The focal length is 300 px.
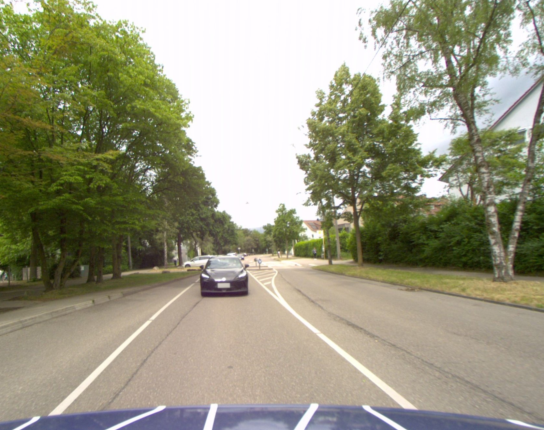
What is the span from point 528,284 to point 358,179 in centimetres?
1101

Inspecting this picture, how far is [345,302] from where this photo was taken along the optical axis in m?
9.62

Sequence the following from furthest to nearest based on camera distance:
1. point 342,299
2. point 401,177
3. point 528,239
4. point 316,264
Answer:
point 316,264 > point 401,177 > point 528,239 > point 342,299

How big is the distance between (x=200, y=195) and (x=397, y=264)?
1494 centimetres

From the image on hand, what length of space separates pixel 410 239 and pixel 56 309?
20680mm

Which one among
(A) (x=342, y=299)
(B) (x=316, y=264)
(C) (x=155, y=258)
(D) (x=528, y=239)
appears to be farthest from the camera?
(C) (x=155, y=258)

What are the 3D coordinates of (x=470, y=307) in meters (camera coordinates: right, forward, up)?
(5.24, 9.03, -2.58)

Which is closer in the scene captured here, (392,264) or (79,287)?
(79,287)

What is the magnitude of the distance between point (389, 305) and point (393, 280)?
18.4ft

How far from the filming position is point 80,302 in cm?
941

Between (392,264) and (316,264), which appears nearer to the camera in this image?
(392,264)

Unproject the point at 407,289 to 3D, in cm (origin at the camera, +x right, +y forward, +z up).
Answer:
(516, 1273, -302)

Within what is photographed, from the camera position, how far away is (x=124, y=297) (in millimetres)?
10419

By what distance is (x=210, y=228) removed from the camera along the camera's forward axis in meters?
37.7

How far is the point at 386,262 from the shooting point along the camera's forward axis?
24.8 meters

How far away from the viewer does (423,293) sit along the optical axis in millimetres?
11695

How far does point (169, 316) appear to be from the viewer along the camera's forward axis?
292 inches

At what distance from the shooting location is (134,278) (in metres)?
20.4

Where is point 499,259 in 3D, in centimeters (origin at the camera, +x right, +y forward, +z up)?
(696, 1087, -152)

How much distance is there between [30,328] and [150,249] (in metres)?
40.5

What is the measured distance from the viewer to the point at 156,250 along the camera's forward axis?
151 feet

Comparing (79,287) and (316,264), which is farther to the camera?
(316,264)

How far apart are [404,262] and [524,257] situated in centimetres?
839
